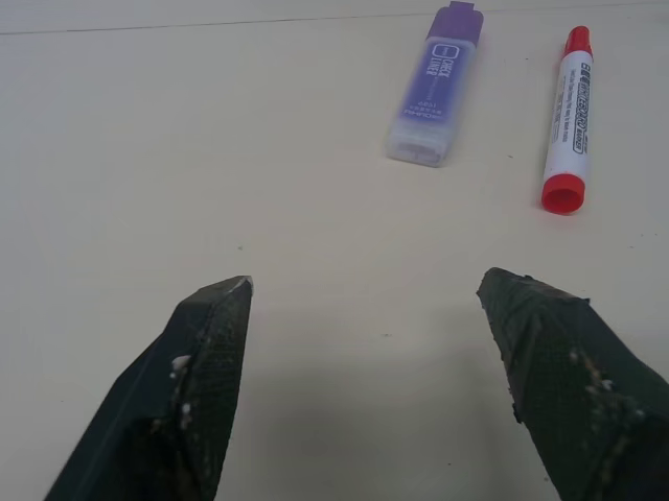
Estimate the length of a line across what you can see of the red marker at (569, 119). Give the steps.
Actual size ≈ 1.3 cm
Edges: (552, 118), (587, 121)
Size in the image = √((587 − 552)² + (121 − 118)²) = 35 px
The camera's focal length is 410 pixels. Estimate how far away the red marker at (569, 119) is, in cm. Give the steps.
Distance = focal length × actual size ÷ size in the image = 410 × 1.3 ÷ 35 = 15.2 cm
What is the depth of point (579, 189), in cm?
14.6
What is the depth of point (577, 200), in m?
0.148
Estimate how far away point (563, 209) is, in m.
0.152
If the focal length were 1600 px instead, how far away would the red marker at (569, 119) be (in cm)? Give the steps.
Distance = focal length × actual size ÷ size in the image = 1600 × 1.3 ÷ 35 = 59.4 cm
